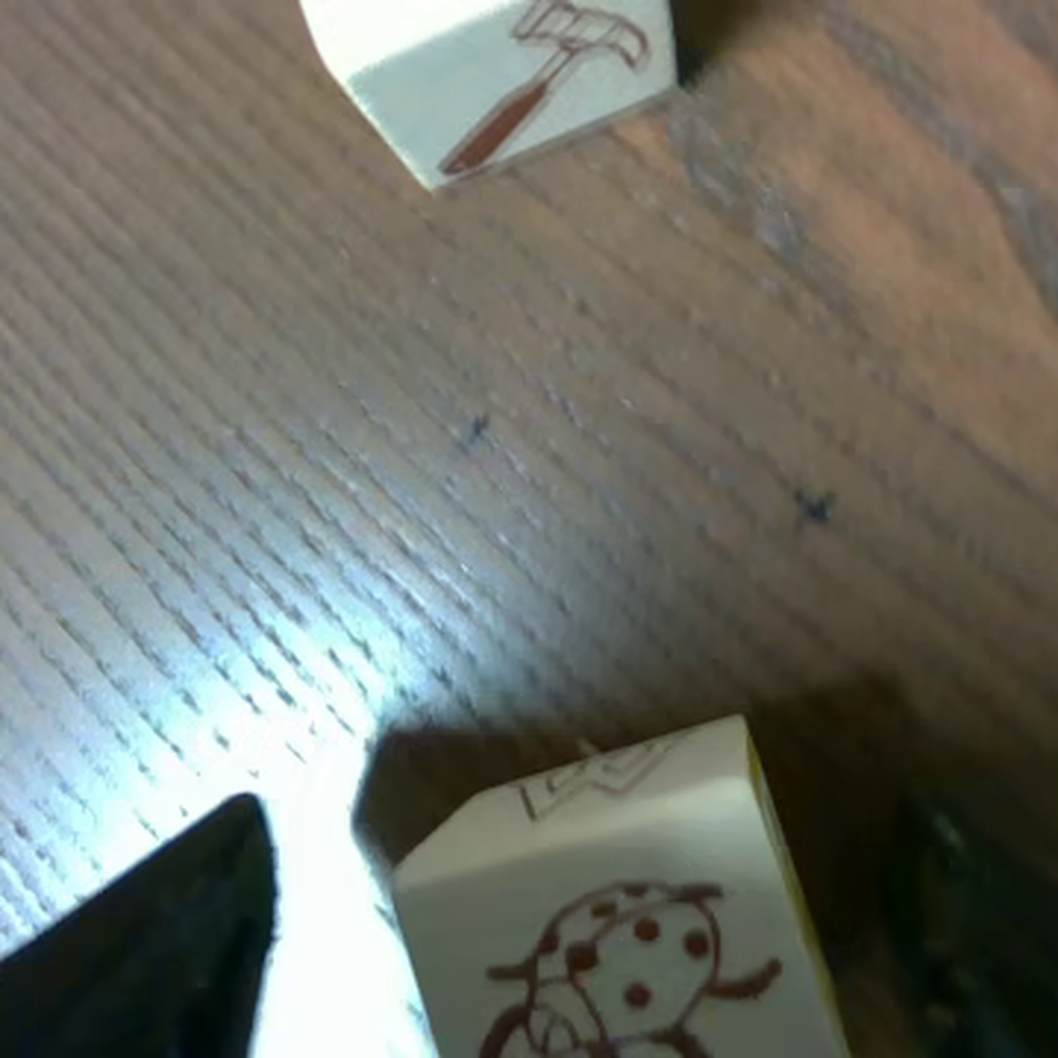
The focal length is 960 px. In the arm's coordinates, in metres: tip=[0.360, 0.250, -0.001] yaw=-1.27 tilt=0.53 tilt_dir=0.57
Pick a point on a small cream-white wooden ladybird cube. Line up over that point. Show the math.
Small cream-white wooden ladybird cube: at (609, 936)
Spot straight below the gripper: (561, 874)
Error right in the picture ~ 0.007 m
Error up in the picture ~ 0.001 m
Picture right, in the arm's axes = (cos(yaw), sin(yaw)) = (cos(-1.27), sin(-1.27)) = (0.296, -0.955)
Picture up, in the arm's axes = (-sin(yaw), cos(yaw)) = (0.955, 0.296)
Move = error right * picture right + error up * picture up = 0.007 * (0.296, -0.955) + 0.001 * (0.955, 0.296) = (0.003, -0.006) m
Goal = tip + move = (0.360, 0.250) + (0.003, -0.006) = (0.363, 0.244) m
Length of the move = sqrt(0.003**2 + (-0.006)**2) = 0.007 m
Lined up to begin with (within 0.02 m)? 0.007 < 0.02, so yes
